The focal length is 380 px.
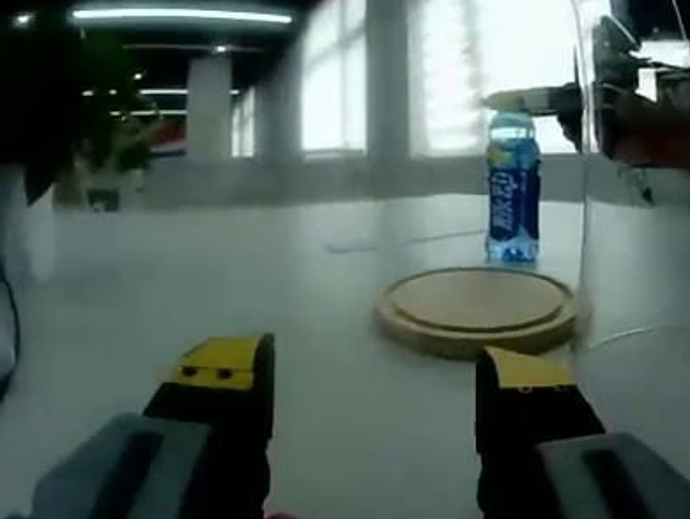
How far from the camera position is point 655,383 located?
0.146 meters

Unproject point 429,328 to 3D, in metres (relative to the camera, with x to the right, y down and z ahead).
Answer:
(0.054, 0.047, 0.240)

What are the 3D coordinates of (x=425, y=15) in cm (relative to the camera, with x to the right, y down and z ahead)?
(53.3, -165.8, 212.7)

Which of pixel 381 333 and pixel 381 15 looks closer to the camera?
pixel 381 333

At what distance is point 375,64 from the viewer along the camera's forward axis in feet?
9.176

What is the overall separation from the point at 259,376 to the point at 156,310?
0.254 m

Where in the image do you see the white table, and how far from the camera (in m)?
(253, 284), 0.393 m

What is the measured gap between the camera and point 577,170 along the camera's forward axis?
4.103 feet

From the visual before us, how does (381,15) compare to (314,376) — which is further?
(381,15)

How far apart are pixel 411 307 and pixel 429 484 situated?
0.528ft

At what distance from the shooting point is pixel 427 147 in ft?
7.884

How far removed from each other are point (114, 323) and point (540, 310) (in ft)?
1.085

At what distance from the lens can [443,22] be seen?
1.984m

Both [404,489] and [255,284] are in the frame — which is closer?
[404,489]

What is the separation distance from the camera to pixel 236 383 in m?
0.092

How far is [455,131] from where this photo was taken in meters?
2.122

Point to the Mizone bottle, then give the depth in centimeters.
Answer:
(513,195), 40.2 centimeters

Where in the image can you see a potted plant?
[6, 123]

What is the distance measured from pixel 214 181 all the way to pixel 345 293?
2.874 ft

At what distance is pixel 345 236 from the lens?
0.652 m
